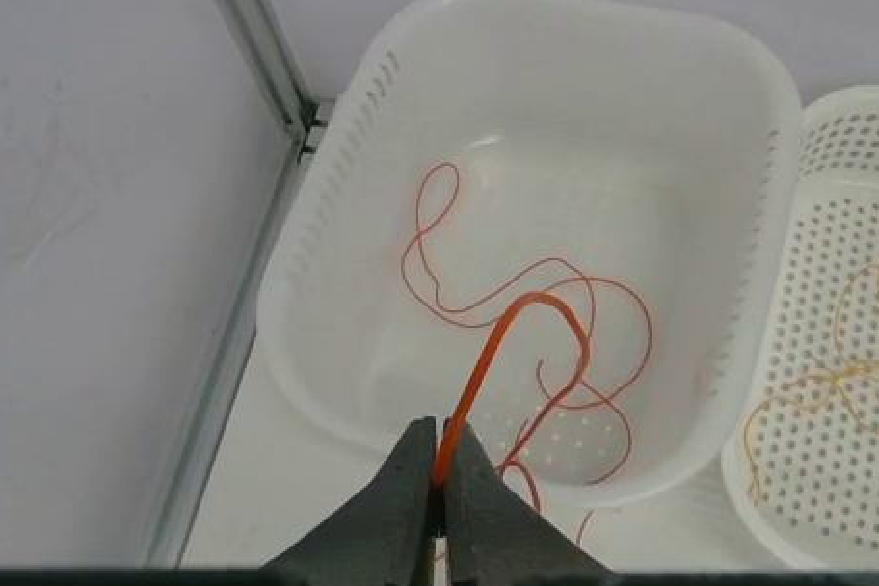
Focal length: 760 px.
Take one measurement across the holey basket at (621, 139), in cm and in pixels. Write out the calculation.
True size ≈ 29.4 cm
Edges: (305, 175), (770, 294)
Apparent size = √((770 − 305)² + (294 − 175)²) = 480 px
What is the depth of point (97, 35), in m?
0.461
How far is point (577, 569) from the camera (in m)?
0.076
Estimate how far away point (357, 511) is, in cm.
9.7
